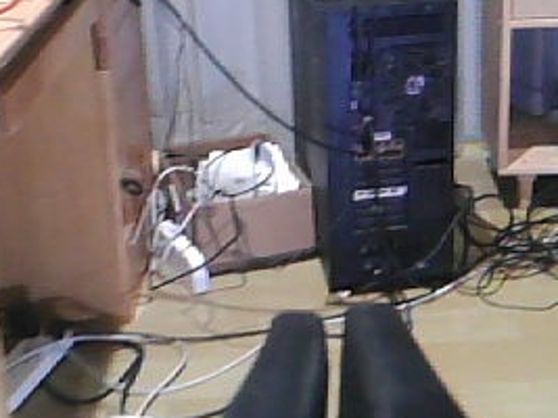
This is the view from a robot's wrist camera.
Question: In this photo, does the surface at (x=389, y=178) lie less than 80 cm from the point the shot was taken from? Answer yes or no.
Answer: No.

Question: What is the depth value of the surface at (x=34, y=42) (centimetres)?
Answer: Around 130.4 cm.

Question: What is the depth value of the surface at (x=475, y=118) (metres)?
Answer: Approximately 2.590 m.

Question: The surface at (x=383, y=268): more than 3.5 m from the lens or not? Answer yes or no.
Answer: No.

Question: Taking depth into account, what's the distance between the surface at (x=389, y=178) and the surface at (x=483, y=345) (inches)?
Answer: roughly 13.8 in

